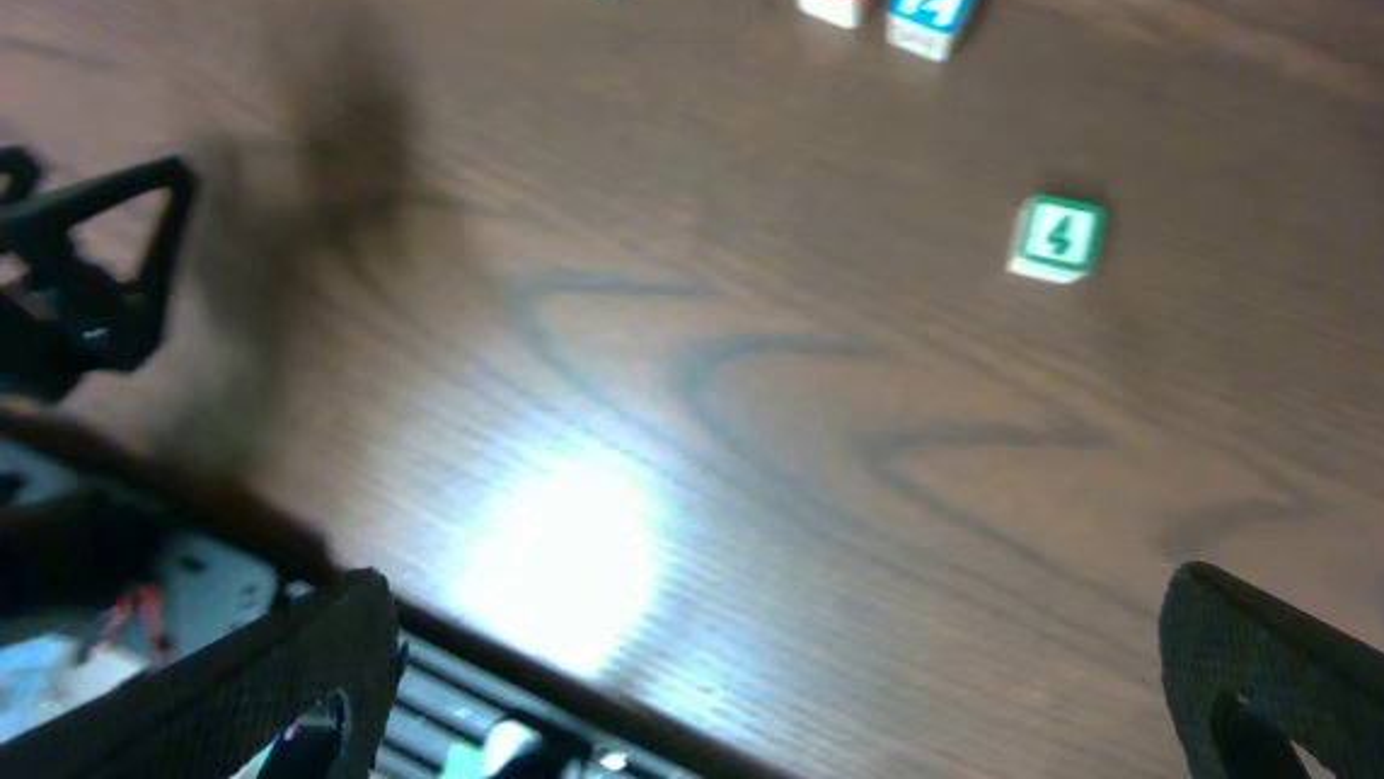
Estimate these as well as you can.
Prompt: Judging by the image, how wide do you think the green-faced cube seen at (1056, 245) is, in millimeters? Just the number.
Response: 35

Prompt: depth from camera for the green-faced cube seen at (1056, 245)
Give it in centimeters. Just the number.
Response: 33.3

